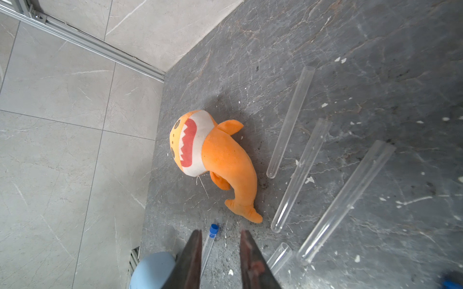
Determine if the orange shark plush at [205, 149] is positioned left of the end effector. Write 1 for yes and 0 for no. 1
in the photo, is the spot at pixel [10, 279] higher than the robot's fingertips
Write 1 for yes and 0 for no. 0.
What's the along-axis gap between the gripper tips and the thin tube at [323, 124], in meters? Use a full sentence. Along where the gripper points, the separation between its tips and the thin tube at [323, 124] is 0.122 m.
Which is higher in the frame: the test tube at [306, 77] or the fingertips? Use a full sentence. In the frame, the test tube at [306, 77] appears higher than the fingertips.
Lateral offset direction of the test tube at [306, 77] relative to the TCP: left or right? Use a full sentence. Compared with the jaws, the test tube at [306, 77] is off to the right.
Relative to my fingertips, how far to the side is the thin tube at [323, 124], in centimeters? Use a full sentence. Lining my fingers up with the thin tube at [323, 124] takes a sideways move of 12.0 cm to the right.
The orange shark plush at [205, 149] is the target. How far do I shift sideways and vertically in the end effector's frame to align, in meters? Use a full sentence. In gripper coordinates, pointing the fingers straight at the orange shark plush at [205, 149] calls for a shift of 0.031 m to the left and 0.035 m down.
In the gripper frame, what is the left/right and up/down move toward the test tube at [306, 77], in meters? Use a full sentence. The alignment correction needed for the test tube at [306, 77] in the gripper's own frame is 0.109 m to the right and 0.067 m up.
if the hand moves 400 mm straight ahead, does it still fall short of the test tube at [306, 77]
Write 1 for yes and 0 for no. 0
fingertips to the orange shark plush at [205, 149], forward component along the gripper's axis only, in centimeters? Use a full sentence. In the gripper's forward direction, the gap from the tips to the orange shark plush at [205, 149] measures 16.6 cm.
